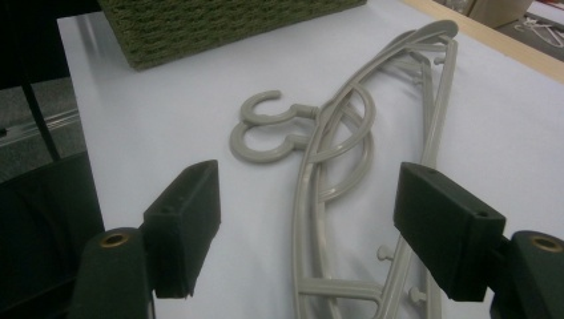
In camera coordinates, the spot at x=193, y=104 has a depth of 12.5 inches.
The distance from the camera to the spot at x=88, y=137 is 11.2 inches.
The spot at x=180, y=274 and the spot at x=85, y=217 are 11.8 inches apart.
